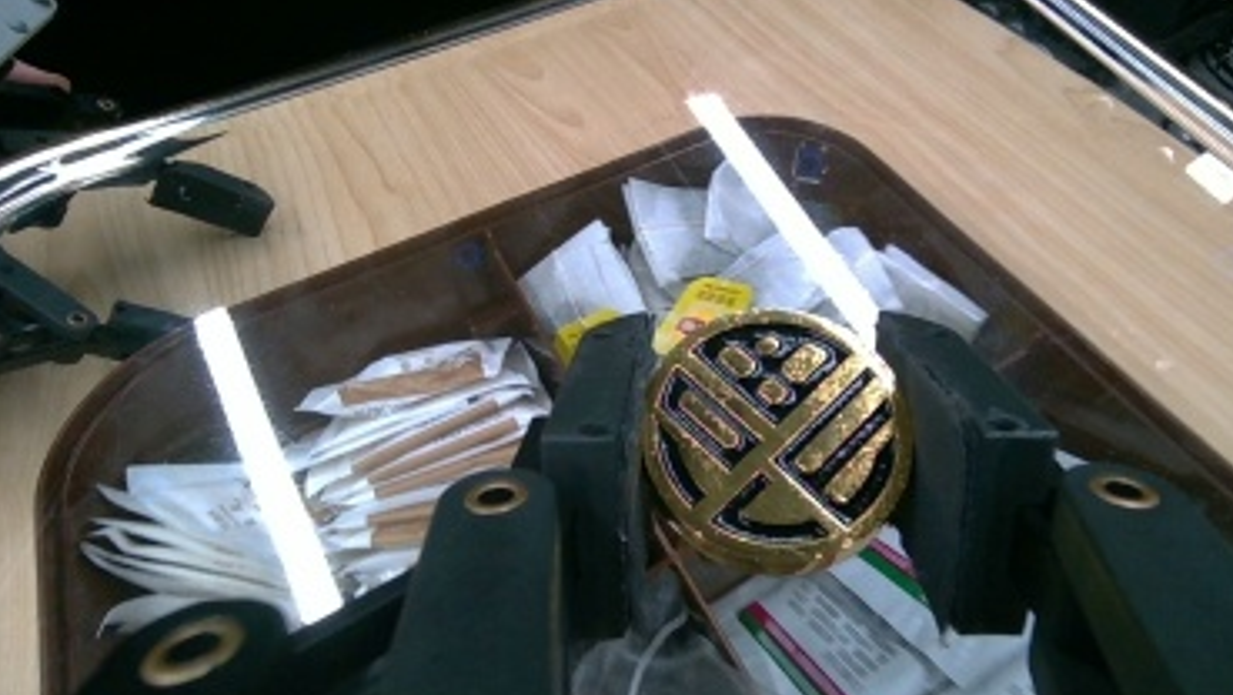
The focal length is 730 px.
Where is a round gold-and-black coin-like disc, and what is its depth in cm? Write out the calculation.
Position in the image: (776, 456)
Opposite edges: (643, 442), (907, 442)
Apparent size = 907 - 643 = 264 px
Real size ≈ 2.7 cm
Depth = focal length · real size / apparent size = 730 · 2.7 / 264 = 7.5 cm
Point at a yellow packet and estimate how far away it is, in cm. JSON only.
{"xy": [713, 295], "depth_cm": 23.2}
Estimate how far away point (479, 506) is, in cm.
6.5
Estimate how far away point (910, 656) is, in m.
0.16
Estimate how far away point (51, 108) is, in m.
0.26
